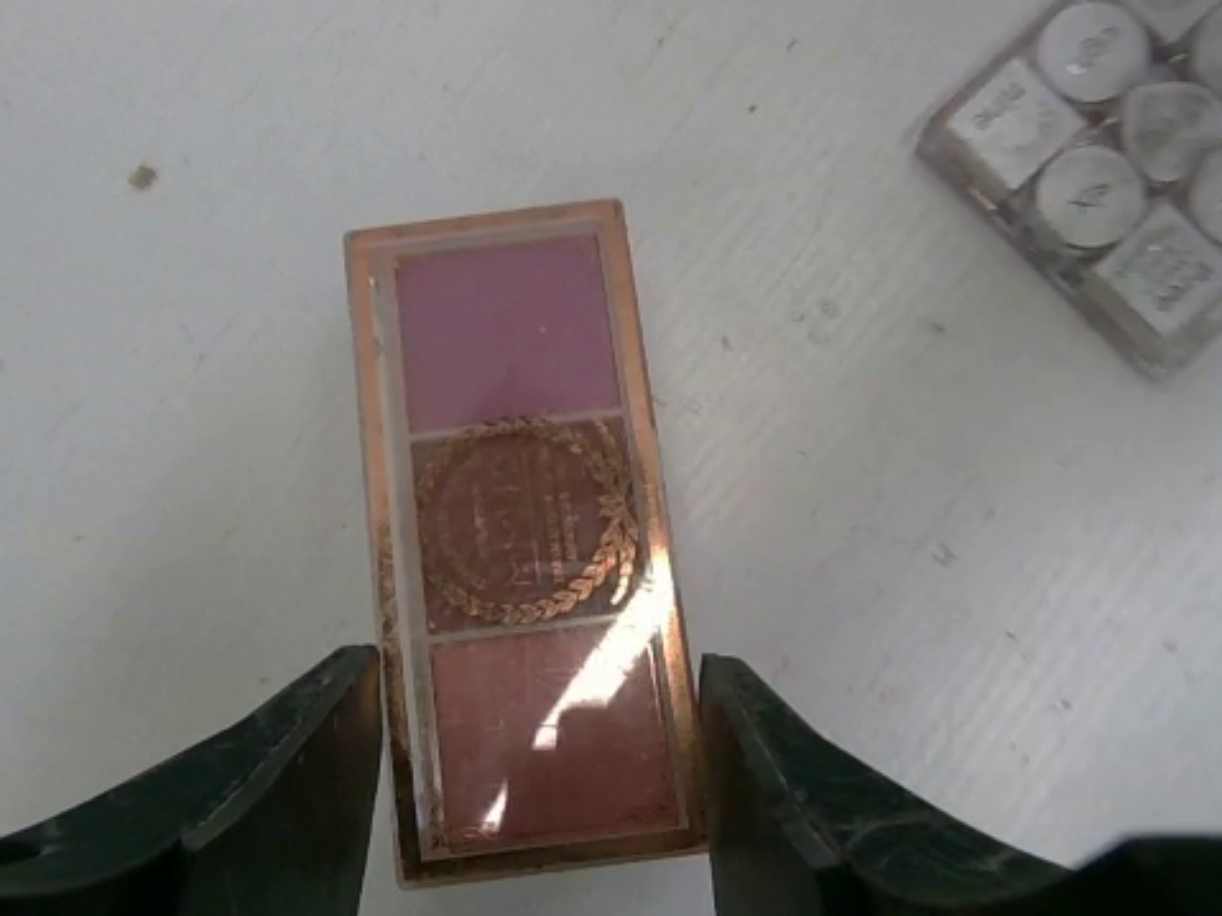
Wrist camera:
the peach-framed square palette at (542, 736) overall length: 0.101 m
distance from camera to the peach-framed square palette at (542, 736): 0.146 m
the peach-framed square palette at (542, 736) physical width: 0.044 m
